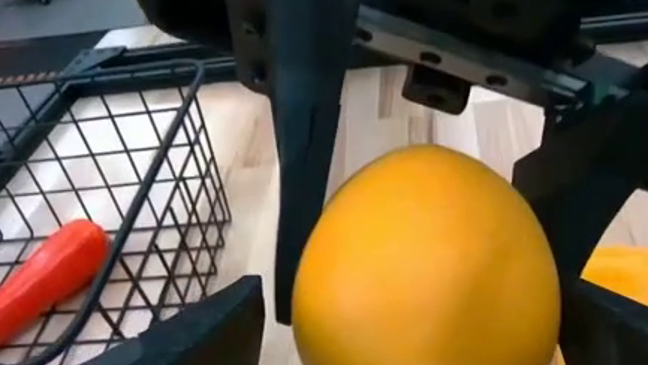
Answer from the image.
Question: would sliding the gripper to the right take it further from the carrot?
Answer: yes

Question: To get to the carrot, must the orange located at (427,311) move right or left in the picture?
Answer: left

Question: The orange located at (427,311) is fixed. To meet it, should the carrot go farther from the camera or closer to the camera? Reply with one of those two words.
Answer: closer

